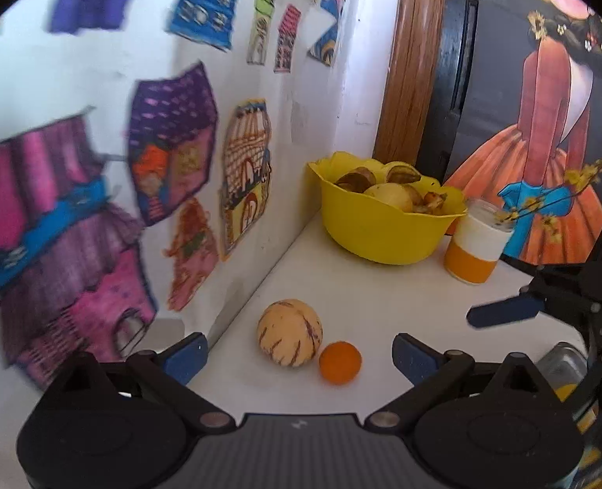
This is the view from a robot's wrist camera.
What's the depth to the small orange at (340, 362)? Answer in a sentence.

The small orange at (340, 362) lies at roughly 20.2 cm from the camera.

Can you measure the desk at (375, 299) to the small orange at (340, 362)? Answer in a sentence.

The desk at (375, 299) and the small orange at (340, 362) are 12.1 cm apart.

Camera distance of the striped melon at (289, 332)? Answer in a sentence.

The range from the camera to the striped melon at (289, 332) is 19.8 cm.

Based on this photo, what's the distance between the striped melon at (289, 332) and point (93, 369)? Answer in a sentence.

The estimated distance from point (93, 369) to the striped melon at (289, 332) is 14.4 cm.

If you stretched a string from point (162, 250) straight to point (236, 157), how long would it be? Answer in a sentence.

distance from point (162, 250) to point (236, 157) is roughly 8.1 cm

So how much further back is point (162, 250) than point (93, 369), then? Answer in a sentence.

The depth offset of point (162, 250) relative to point (93, 369) is 5.8 cm.

